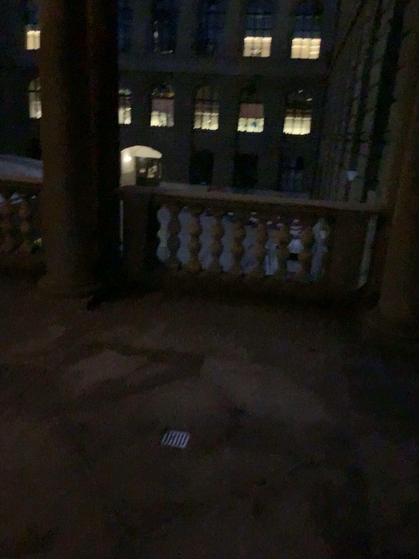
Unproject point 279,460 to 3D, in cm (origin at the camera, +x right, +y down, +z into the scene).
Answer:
(36, 95, 235)

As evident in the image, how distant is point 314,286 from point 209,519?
9.63ft

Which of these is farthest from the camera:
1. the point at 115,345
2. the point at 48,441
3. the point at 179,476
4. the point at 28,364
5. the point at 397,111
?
the point at 397,111

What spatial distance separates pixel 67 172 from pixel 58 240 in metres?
0.59

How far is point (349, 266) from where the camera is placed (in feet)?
14.4

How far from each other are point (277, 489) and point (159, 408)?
0.88 m

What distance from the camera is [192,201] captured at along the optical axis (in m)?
4.53

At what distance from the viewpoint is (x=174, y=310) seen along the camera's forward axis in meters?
4.22

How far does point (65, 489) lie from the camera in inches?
82.0

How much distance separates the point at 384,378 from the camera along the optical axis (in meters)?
3.23

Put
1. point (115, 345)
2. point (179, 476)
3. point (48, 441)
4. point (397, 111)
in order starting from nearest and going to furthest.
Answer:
point (179, 476)
point (48, 441)
point (115, 345)
point (397, 111)

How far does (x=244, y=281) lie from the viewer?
15.4 ft

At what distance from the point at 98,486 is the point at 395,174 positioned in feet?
11.4

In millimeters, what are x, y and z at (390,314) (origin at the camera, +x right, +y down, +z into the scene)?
(1467, 331, 3734)

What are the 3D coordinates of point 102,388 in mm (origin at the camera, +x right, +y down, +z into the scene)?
(-669, 727, 2920)

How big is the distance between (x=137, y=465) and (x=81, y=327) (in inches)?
66.6

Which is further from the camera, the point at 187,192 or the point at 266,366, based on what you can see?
the point at 187,192

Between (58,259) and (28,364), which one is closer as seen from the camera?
(28,364)

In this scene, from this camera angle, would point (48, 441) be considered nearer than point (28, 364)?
Yes

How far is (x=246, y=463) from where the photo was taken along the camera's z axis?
7.62ft

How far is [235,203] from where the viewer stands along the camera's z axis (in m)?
4.43

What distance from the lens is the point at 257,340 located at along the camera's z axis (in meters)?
3.71

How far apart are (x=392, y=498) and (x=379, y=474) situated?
159mm
